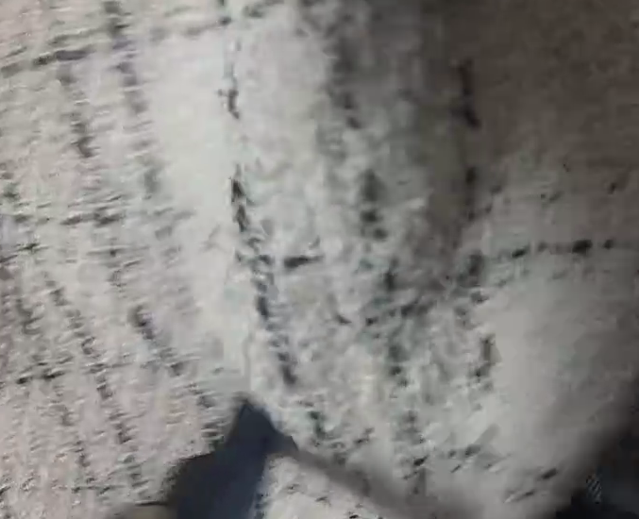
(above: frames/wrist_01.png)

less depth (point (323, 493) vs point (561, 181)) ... point (561, 181)
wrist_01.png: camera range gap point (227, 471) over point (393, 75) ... 2.6 cm
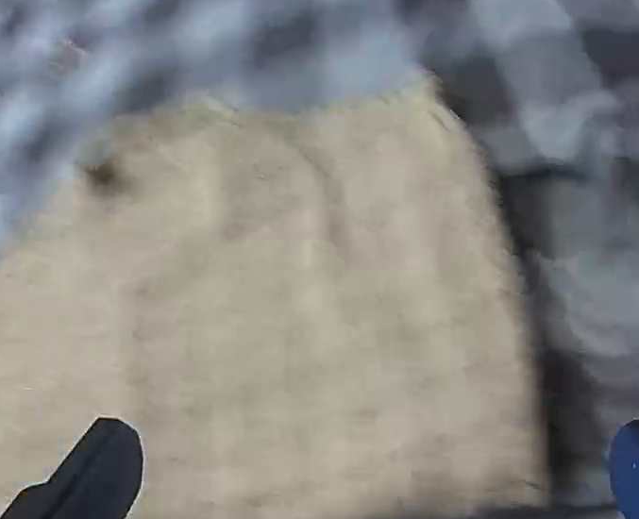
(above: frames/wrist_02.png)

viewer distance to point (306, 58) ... 43.8 cm
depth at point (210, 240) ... 39.2 cm
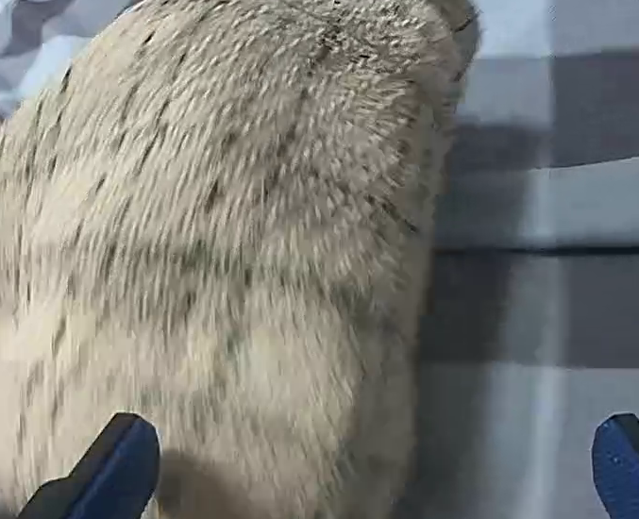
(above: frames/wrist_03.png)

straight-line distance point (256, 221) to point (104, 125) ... 5.6 cm
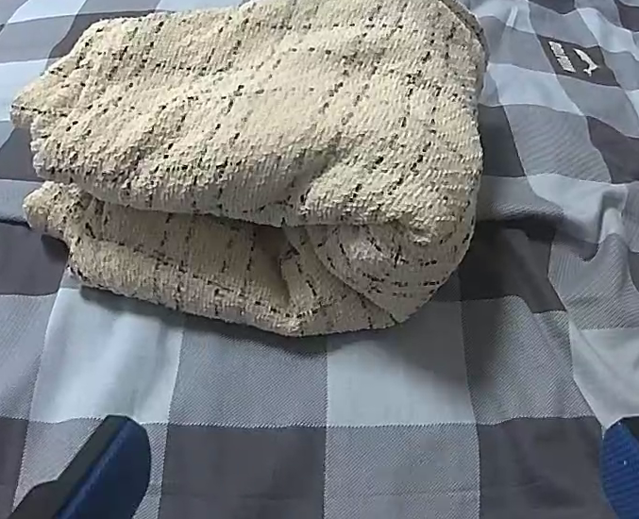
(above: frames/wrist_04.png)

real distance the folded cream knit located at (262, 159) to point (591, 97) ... 34.4 cm
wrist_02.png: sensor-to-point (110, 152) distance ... 46.2 cm
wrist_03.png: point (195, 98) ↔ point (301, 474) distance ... 9.5 cm
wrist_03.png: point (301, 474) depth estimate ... 12.2 cm
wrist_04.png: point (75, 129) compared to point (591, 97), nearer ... point (75, 129)
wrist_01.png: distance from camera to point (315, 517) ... 10.1 cm
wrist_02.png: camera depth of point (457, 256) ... 33.4 cm
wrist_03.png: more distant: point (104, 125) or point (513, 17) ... point (513, 17)
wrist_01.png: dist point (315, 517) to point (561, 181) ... 7.5 cm
